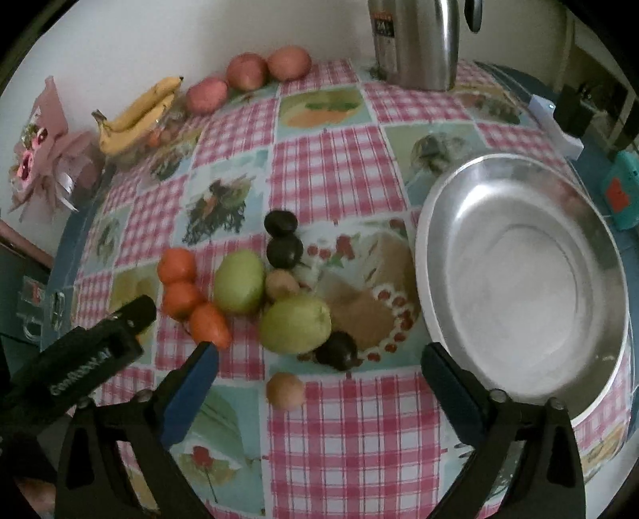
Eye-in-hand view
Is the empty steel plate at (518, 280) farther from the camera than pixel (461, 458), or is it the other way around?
The empty steel plate at (518, 280).
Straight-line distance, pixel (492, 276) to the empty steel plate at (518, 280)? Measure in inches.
1.1 inches.
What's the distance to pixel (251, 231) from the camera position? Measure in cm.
21.9 centimetres.
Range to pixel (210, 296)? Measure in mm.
205 millimetres.
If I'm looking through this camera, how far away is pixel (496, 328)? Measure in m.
0.144 metres.
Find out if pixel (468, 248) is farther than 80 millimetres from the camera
Yes.
